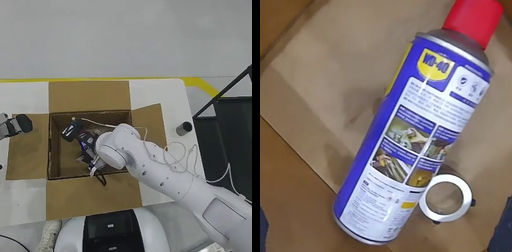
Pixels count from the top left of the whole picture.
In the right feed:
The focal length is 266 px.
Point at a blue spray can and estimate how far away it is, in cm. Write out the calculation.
Location: (418, 127)
Endpoints: (383, 98), (459, 136)
Span in pixels = sqrt((459 - 383)^2 + (136 - 98)^2) = 85 px
Physical span ≈ 6.0 cm
Distance from the camera = focal length * physical span / span in pixels = 266 * 6.0 / 85 = 18.8 cm
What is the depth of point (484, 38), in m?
0.17
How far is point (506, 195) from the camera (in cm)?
25.8
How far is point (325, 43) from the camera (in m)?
0.22
